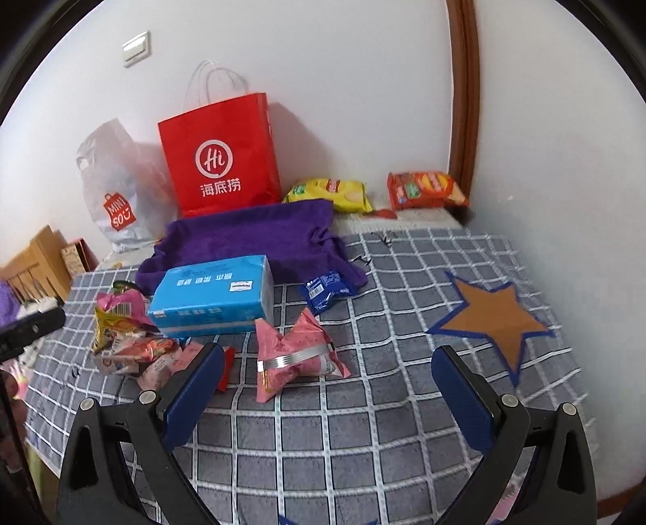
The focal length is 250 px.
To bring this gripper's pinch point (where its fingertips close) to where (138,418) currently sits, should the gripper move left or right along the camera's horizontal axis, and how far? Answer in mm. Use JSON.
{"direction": "left", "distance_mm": 59}

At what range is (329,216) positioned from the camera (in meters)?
0.419

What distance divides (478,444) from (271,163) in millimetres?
549

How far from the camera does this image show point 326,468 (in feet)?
0.537

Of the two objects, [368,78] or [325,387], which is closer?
[325,387]

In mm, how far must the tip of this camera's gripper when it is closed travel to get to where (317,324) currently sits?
118

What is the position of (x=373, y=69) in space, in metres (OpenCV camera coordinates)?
(0.104, -0.471, 0.420)

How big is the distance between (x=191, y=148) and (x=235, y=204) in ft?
0.527

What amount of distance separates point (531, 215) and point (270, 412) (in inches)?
21.17

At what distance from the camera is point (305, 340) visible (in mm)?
219

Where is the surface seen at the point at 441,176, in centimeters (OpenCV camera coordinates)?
(28.2, -24.2, 53.6)

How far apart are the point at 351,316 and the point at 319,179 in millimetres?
375

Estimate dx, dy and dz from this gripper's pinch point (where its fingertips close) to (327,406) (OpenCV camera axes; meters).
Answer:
(-0.002, 0.084, 0.076)

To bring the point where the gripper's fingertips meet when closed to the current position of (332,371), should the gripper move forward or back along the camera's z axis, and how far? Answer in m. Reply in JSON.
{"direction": "forward", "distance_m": 0.097}

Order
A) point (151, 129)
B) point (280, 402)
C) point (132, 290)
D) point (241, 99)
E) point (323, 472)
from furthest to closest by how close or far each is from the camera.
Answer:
point (151, 129) → point (241, 99) → point (132, 290) → point (280, 402) → point (323, 472)

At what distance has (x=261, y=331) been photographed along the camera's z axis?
232mm

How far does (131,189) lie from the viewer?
1.280 feet

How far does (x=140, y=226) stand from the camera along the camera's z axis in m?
0.451

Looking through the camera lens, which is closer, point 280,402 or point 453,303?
point 280,402

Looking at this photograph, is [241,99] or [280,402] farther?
[241,99]

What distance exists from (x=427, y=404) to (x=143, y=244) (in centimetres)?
65.3

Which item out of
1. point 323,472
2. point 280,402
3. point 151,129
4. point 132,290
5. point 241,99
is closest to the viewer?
point 323,472

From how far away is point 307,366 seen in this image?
20.9 centimetres

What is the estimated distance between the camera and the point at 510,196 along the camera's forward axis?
0.413m

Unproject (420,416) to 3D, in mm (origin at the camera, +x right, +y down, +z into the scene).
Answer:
(82, 126, 185)

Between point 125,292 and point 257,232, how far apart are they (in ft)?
0.899

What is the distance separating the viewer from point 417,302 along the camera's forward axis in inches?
11.88
